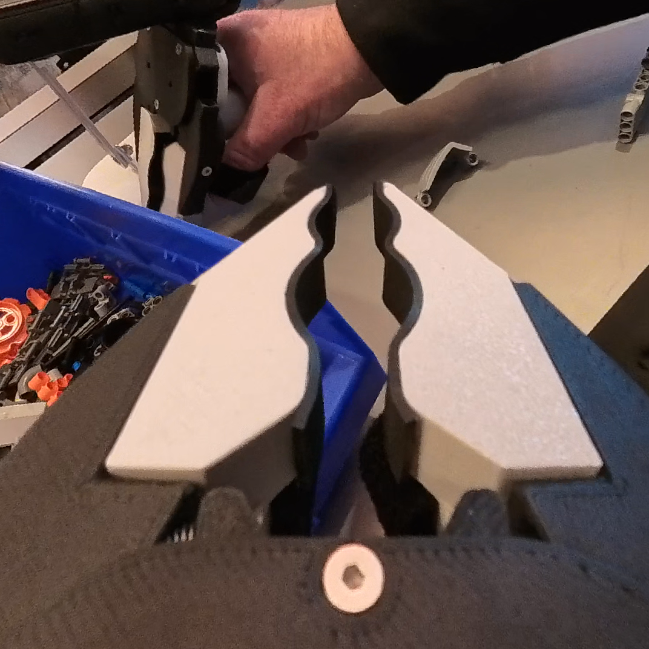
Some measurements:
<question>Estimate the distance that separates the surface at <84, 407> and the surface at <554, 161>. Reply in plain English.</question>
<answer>From the surface at <84, 407> to the surface at <554, 161> it is 273 mm.</answer>
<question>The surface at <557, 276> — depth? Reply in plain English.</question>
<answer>The surface at <557, 276> has a depth from the camera of 234 mm.</answer>
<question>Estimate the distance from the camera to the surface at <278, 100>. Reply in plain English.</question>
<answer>Seen from the camera, the surface at <278, 100> lies at a depth of 260 mm.</answer>
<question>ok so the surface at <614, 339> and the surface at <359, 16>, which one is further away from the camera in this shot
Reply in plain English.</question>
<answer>Of the surface at <614, 339> and the surface at <359, 16>, the more remote from the camera is the surface at <359, 16>.</answer>
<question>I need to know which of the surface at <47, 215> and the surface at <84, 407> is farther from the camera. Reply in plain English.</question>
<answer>Of the surface at <47, 215> and the surface at <84, 407>, the one sitting further away is the surface at <47, 215>.</answer>
